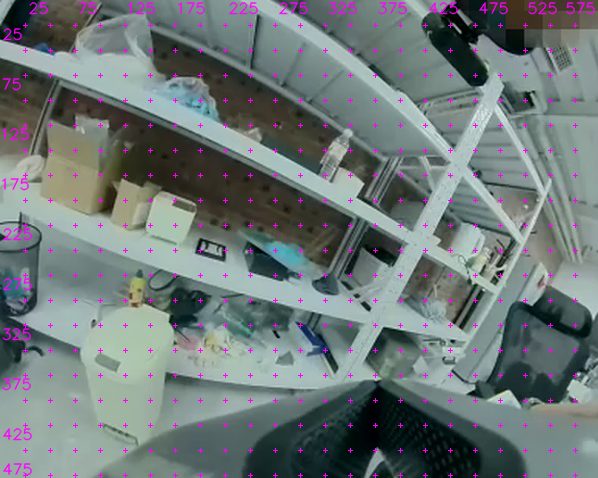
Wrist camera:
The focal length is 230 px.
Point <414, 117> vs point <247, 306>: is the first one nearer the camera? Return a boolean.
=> True
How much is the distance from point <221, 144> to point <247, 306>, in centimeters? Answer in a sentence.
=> A string stretched from point <221, 144> to point <247, 306> would measure 78.2 cm.
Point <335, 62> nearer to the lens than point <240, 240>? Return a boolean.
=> True
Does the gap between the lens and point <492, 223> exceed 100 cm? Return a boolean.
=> True
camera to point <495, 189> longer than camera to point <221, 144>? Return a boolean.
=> True
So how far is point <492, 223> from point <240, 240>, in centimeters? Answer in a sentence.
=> Measured point to point, point <492, 223> and point <240, 240> are 158.9 cm apart.
